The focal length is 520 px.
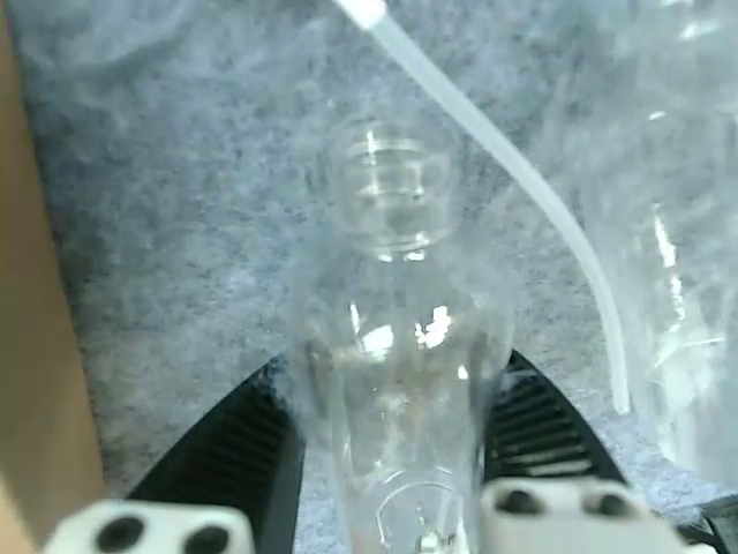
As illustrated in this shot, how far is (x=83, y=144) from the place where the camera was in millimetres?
85

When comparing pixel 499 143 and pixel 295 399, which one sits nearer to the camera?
pixel 499 143

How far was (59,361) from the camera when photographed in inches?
4.06

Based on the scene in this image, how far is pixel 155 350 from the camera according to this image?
122 millimetres

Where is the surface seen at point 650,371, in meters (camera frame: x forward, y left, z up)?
(0.147, -0.079, -0.027)

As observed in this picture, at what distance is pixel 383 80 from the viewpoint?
0.082m

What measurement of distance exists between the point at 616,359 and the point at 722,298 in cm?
2.9

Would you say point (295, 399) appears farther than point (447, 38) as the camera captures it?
Yes

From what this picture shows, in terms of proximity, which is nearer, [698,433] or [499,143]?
[499,143]

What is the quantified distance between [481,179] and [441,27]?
2.9cm

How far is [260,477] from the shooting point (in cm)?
8.9

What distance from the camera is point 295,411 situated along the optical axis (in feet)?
0.363

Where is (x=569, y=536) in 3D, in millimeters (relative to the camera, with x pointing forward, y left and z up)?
(69, -27, -34)

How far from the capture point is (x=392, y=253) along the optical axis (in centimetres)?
10.0

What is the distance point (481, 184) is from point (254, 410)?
6.3cm

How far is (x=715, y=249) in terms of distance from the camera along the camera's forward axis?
115 millimetres

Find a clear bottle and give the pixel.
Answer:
[398,335]

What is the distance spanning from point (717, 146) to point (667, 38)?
2.6 centimetres
